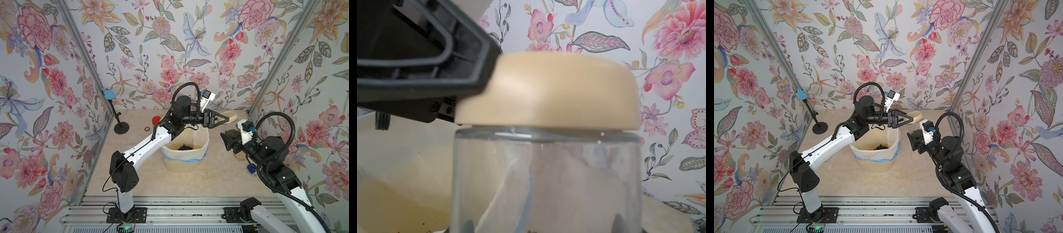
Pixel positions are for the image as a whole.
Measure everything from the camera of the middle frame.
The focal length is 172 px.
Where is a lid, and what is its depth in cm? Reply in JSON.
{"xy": [550, 91], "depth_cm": 5.3}
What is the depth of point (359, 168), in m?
0.270
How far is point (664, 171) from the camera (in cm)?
56.6
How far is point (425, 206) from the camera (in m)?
0.378
